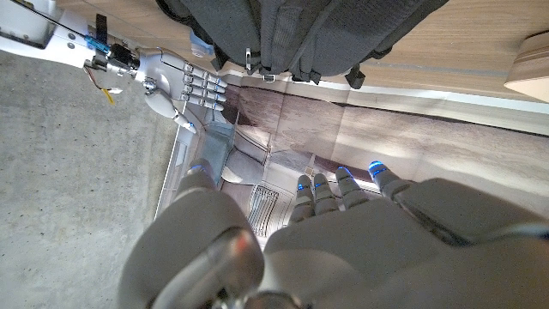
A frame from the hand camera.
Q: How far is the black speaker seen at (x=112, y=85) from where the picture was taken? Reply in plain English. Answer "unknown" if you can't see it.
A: unknown
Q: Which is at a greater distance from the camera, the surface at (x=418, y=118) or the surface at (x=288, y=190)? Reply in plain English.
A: Ranking the surface at (x=418, y=118) and the surface at (x=288, y=190) by depth, the farther comes out as the surface at (x=288, y=190).
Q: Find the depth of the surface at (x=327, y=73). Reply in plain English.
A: Judging by eye, the surface at (x=327, y=73) is 15.4 inches from the camera.
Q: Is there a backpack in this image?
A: yes
